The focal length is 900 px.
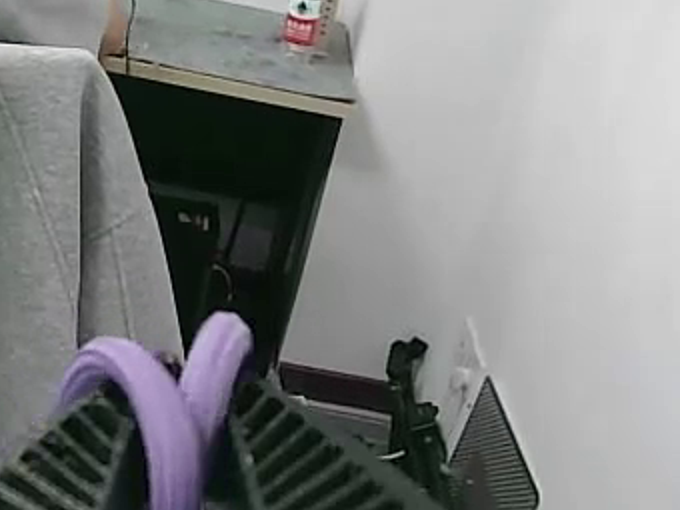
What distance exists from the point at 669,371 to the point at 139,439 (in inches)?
34.09

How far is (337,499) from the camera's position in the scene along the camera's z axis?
0.102m

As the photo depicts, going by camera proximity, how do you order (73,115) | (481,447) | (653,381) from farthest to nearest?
(481,447) > (653,381) > (73,115)

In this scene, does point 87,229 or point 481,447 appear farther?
point 481,447

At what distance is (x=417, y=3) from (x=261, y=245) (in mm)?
540

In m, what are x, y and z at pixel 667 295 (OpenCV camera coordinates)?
(0.324, 0.039, 0.929)

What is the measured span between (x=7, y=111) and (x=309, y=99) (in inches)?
36.18

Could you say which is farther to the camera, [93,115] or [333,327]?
[333,327]

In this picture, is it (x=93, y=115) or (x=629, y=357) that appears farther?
(x=629, y=357)

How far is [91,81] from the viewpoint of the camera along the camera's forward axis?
1.989 ft

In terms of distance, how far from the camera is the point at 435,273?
172.5cm

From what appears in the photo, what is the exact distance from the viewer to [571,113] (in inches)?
48.43

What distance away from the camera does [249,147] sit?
5.396 feet

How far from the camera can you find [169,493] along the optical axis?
11.1cm

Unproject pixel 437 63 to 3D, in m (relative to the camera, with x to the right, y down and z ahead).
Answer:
(0.168, -0.333, 1.569)

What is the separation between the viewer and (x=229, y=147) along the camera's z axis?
1637 millimetres

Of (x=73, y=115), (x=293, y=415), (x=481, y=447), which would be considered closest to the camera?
(x=293, y=415)

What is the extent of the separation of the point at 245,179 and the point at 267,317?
0.985 feet

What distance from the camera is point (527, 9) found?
57.68 inches

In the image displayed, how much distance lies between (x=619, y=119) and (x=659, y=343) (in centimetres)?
29.7

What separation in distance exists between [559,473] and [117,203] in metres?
0.686

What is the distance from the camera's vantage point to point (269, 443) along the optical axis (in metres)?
0.113

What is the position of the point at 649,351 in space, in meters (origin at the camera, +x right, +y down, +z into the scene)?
(0.311, 0.096, 0.945)
